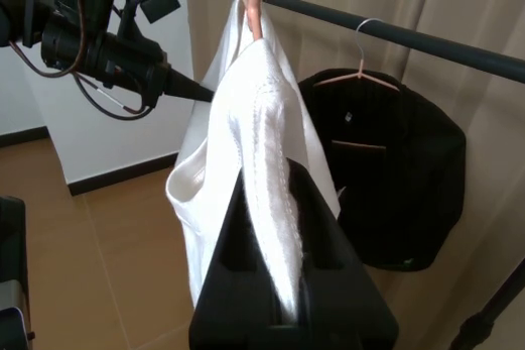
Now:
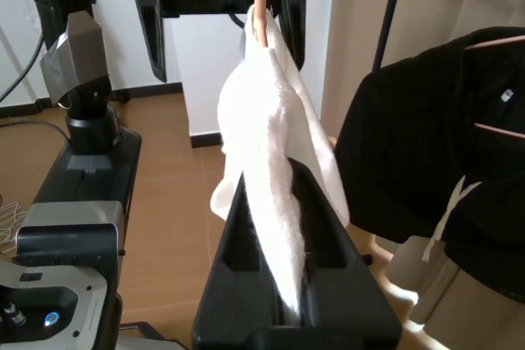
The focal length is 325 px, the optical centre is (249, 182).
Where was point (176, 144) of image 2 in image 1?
[52, 195]
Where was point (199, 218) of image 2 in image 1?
[96, 268]
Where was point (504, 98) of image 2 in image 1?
[347, 119]
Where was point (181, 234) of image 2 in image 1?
[79, 293]
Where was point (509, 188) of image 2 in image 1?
[365, 185]
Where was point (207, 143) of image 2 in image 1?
[90, 188]
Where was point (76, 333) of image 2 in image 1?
out of view
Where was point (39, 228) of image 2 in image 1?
out of view
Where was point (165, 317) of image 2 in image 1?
out of view
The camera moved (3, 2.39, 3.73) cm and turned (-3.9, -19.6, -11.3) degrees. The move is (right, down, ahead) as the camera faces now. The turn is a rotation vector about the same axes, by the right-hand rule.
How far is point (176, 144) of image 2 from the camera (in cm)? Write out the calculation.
Match in image 1: (52, 195)
Lens distortion: small
With the camera's turn undone = (52, 195) rotated by (3.9, 19.6, 11.3) degrees = (184, 149)
Shift in x = 184 − 176 = 8 px, too small to triangulate
Estimated depth ≈ 203.5 cm
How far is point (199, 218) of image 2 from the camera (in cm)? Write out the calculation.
Match in image 1: (96, 268)
Lens distortion: small
With the camera's turn undone = (96, 268) rotated by (3.9, 19.6, 11.3) degrees = (208, 220)
Shift in x = 208 − 199 = 9 px, too small to triangulate
Estimated depth ≈ 157.1 cm
